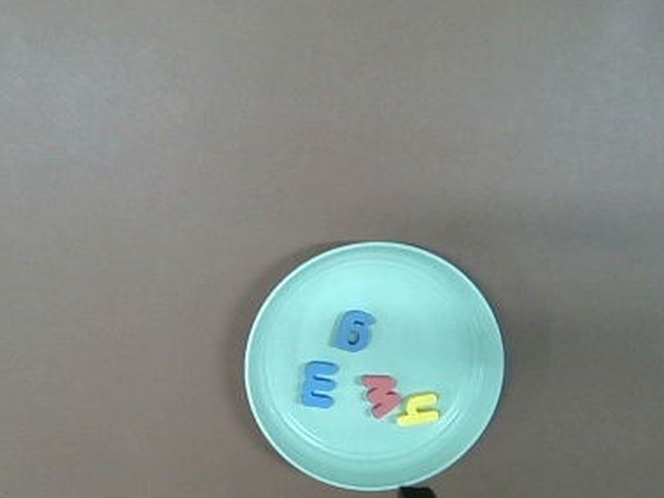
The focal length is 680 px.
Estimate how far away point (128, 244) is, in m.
0.541
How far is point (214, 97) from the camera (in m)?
0.521
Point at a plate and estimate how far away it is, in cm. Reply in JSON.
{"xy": [377, 344], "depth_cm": 54.4}
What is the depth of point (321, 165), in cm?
52.8
